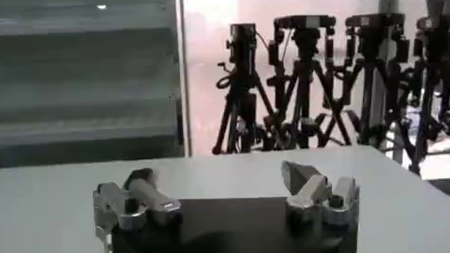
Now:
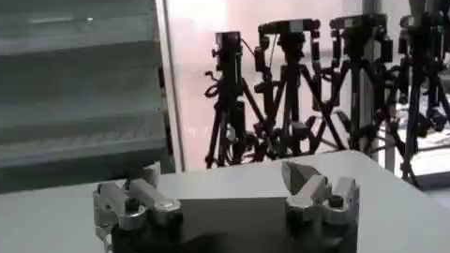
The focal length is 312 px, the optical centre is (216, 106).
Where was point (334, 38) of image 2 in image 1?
[348, 37]
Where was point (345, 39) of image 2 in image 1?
[360, 38]
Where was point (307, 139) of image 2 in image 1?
[315, 135]
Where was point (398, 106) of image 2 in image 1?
[410, 108]
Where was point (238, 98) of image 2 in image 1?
[250, 90]
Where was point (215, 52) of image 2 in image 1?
[229, 44]
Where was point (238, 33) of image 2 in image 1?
[254, 25]
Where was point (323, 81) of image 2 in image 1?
[335, 78]
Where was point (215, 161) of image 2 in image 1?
[222, 153]
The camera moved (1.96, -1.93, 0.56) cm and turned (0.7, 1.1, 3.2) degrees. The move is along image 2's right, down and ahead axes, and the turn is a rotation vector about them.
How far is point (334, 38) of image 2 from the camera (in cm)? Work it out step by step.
In image 1: (348, 37)
Lens distortion: small
Corrected for the turn = (348, 37) rotated by (-0.7, -1.1, -3.2) degrees = (337, 34)
Shift in y = 34 - 38 = -4 px, too small to triangulate
Depth by eye ≈ 140.7 cm
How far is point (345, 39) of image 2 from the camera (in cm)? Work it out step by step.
In image 1: (360, 38)
Lens distortion: small
Corrected for the turn = (360, 38) rotated by (-0.7, -1.1, -3.2) degrees = (349, 35)
Shift in x = 349 - 345 = 4 px, too small to triangulate
Depth by eye ≈ 125.2 cm
